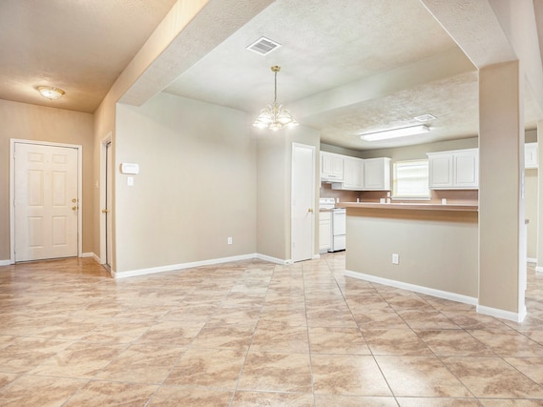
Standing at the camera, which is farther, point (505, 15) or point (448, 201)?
point (448, 201)

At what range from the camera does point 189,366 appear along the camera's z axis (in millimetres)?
2070

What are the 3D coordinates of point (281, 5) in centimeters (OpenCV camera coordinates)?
(9, -163, 254)

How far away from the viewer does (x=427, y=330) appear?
259 centimetres

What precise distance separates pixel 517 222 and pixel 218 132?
4.32m

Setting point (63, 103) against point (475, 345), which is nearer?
point (475, 345)

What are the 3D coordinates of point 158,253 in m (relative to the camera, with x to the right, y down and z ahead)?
(-1.70, 0.75, 4.74)

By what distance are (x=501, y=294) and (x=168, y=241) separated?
424cm

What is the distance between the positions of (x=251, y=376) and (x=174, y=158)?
3.71m

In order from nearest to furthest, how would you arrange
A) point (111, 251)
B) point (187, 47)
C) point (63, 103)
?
point (187, 47), point (111, 251), point (63, 103)

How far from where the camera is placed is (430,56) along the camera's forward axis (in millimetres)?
3382

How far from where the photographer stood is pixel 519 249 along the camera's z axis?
107 inches

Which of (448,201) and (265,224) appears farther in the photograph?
(448,201)

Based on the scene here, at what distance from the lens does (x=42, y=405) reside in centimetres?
170

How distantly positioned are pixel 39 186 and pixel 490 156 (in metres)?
6.77

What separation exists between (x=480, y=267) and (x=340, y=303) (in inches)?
55.4

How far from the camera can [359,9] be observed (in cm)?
257

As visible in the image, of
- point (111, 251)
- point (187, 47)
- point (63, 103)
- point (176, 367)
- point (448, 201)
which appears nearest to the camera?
point (176, 367)

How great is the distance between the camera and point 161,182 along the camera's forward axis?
477 cm

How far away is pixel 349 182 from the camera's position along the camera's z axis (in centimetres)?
778

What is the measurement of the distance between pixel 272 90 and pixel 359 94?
1.24 meters

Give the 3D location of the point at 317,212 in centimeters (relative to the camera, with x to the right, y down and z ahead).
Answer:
(86, 16, 577)

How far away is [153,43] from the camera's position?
3.03 metres
